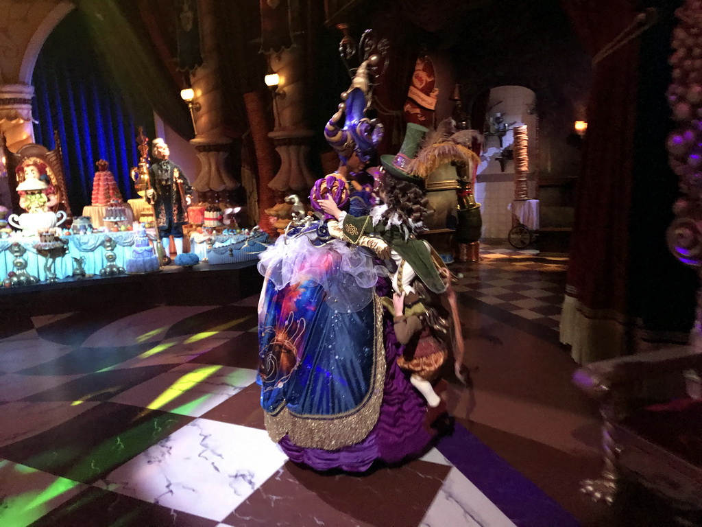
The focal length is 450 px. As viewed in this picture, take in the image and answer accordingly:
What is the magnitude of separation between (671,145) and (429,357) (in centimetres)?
141

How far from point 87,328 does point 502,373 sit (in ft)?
12.3

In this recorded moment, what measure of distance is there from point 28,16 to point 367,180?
8739 mm

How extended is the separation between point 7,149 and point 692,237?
761 cm

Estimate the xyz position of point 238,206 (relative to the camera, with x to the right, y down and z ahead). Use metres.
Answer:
(-1.86, -0.94, 7.41)

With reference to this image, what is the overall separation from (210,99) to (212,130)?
0.44 meters

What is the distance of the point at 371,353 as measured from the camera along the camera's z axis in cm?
185

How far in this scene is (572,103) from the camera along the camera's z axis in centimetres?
778

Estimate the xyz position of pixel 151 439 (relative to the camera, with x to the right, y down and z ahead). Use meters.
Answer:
(-1.02, 0.89, 2.29)

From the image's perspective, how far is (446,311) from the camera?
6.39ft

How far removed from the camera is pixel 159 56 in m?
7.18

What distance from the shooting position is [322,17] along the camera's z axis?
241 inches

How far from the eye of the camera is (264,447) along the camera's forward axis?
2.14 metres

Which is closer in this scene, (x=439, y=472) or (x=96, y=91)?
(x=439, y=472)

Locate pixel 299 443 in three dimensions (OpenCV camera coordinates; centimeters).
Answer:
(-21, 74, 186)

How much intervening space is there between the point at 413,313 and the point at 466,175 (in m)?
5.21

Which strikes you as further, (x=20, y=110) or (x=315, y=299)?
(x=20, y=110)

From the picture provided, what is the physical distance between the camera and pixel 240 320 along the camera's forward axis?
4.36m

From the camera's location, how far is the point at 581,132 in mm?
7668

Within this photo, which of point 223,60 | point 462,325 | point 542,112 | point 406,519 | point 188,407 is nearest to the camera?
point 406,519

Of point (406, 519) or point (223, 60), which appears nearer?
point (406, 519)

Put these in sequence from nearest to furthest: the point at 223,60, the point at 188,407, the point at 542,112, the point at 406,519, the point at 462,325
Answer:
the point at 406,519 → the point at 188,407 → the point at 462,325 → the point at 223,60 → the point at 542,112

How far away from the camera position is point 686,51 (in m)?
1.89
